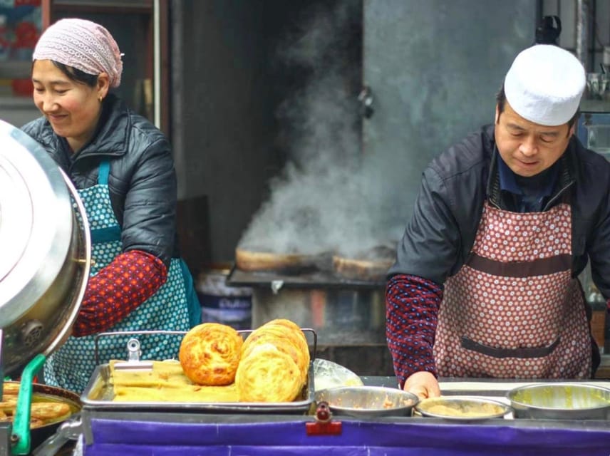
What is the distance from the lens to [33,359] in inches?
168

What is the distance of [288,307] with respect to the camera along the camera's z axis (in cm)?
1022

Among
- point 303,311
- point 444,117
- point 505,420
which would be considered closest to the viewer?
point 505,420

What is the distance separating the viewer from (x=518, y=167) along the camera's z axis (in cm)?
554

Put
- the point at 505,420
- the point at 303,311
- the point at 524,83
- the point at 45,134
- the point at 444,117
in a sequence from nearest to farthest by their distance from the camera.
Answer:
1. the point at 505,420
2. the point at 524,83
3. the point at 45,134
4. the point at 303,311
5. the point at 444,117

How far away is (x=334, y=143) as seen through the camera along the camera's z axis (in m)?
14.0

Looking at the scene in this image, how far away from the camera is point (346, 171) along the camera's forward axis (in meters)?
13.0

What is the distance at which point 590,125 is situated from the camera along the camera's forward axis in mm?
8914

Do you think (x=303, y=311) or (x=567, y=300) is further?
(x=303, y=311)

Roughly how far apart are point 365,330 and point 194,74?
3696 mm

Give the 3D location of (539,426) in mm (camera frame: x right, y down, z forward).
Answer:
(490, 416, 3926)

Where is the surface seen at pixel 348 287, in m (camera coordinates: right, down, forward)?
(0.23, 0.32, 10.02)

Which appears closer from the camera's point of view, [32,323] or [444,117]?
[32,323]

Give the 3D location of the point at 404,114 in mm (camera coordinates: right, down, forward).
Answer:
(651, -744, 12273)

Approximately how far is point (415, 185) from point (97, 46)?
6.69 m

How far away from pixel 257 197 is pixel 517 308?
9075mm

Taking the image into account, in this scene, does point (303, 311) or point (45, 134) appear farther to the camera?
point (303, 311)

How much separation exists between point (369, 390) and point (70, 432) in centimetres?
73

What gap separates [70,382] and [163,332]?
1580mm

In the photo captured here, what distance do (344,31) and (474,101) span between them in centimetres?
250

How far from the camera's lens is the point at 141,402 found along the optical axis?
157 inches

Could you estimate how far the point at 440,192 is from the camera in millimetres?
5793

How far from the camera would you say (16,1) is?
11484mm
